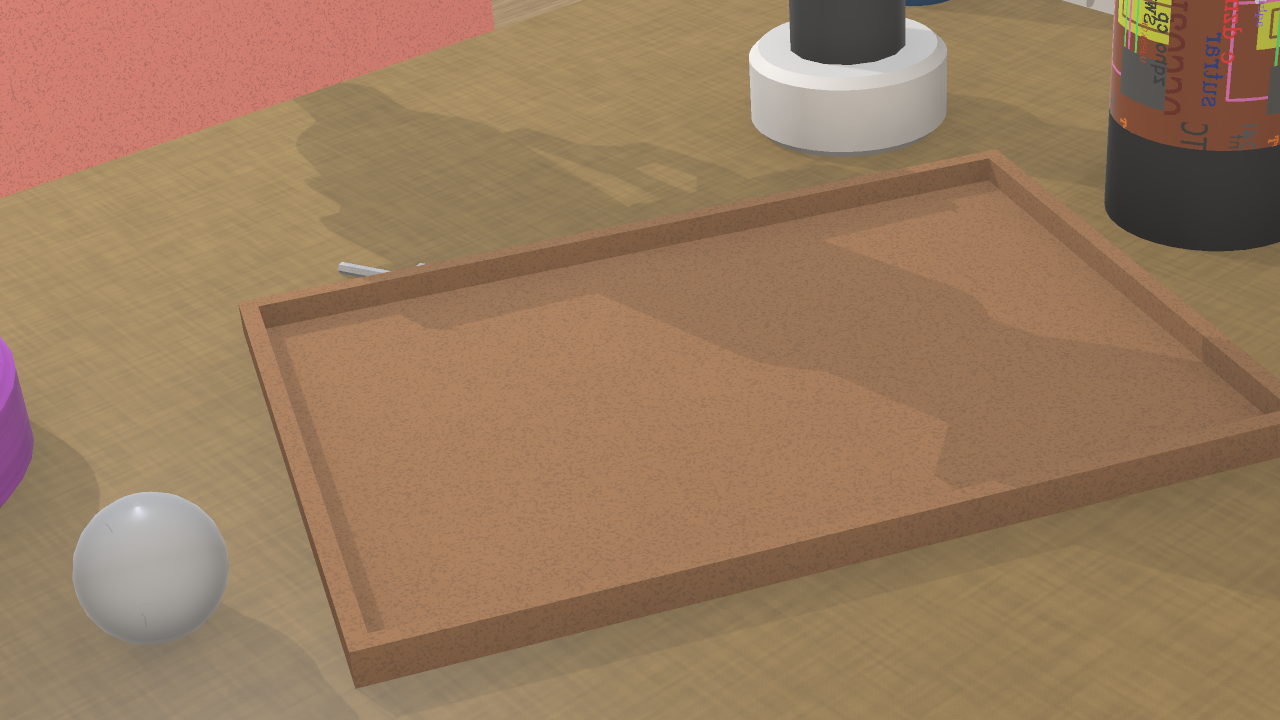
Does the gap between the lens and the tray at (728, 405) exceed 400 mm? Write 1 for yes and 0 for no.
1
Does the gap between the lens and the spot at pixel (907, 648) exceed 1000 mm? Write 1 for yes and 0 for no.
0
Does the gap between the lens and the spot at pixel (226, 475) exceed 2000 mm? Write 1 for yes and 0 for no.
0
Does the gap between the lens and the ball at (150, 568) exceed 1000 mm? Write 1 for yes and 0 for no.
0
Does the gap between the lens and the spot at pixel (926, 391) exceed 1000 mm? Write 1 for yes and 0 for no.
0
Does the gap between the lens and the spot at pixel (957, 91) exceed 600 mm? Write 1 for yes and 0 for no.
1
